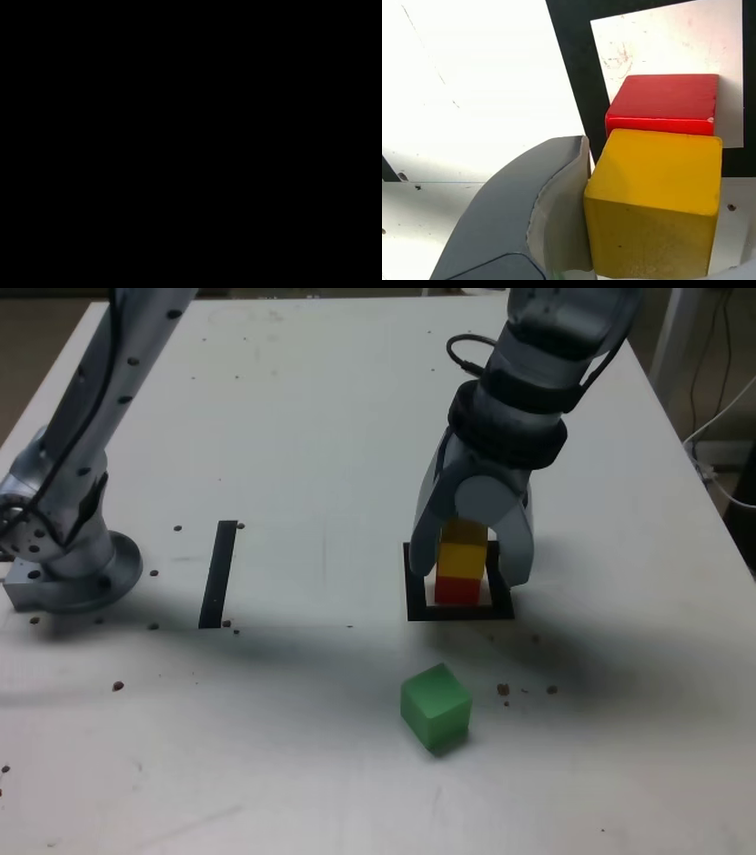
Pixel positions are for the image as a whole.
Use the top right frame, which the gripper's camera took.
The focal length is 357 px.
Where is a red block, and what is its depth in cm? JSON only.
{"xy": [669, 100], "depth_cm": 14.0}
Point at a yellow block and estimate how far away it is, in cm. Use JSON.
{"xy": [647, 194], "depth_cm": 10.7}
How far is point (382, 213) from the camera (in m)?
0.32
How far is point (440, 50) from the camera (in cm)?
19.1
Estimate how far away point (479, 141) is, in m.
0.23
